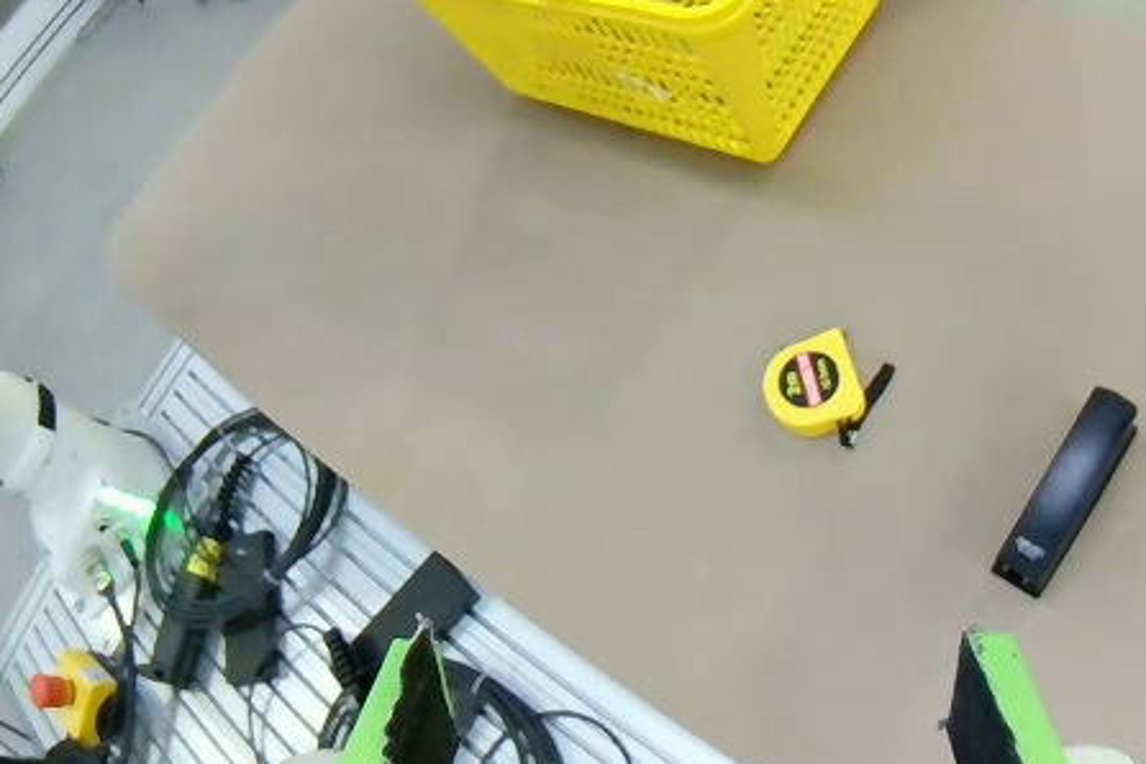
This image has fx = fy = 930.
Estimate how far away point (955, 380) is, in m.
0.563
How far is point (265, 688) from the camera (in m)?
0.709
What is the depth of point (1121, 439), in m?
0.462
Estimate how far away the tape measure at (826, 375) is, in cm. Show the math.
Physical size ~ 6.4 cm
Edges: (795, 432), (846, 341)
Size in the image = sqrt((846 - 795)**2 + (432 - 341)**2) = 104 px
Distance from the camera = focal length * physical size / size in the image = 930 * 6.4 / 104 = 57.2 cm
